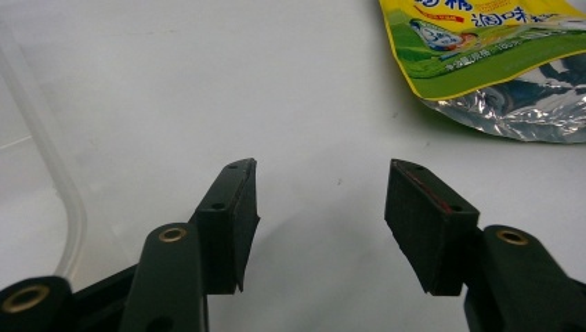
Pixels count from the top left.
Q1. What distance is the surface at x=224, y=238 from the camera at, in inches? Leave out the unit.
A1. 2.7

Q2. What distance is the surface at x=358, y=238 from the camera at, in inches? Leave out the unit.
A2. 4.6

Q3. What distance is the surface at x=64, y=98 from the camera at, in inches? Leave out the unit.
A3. 6.1

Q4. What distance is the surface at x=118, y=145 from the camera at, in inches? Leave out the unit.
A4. 5.5

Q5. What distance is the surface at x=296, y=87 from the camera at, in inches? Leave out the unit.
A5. 6.6

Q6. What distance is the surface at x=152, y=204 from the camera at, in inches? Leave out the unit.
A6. 4.8

